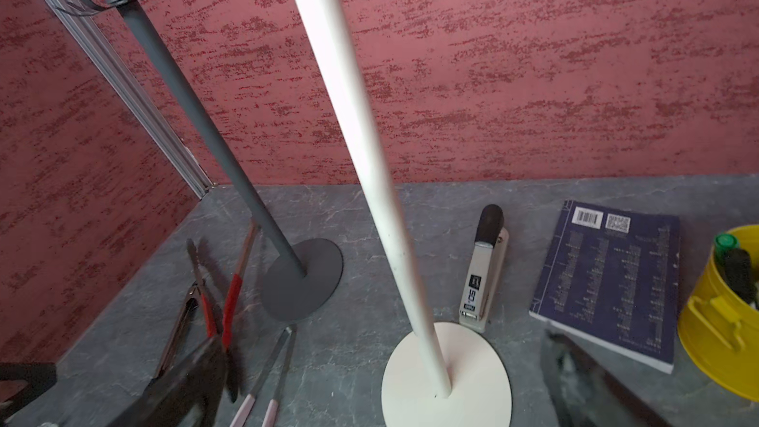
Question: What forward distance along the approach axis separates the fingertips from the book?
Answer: 22.2 cm

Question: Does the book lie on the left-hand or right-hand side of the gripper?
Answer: right

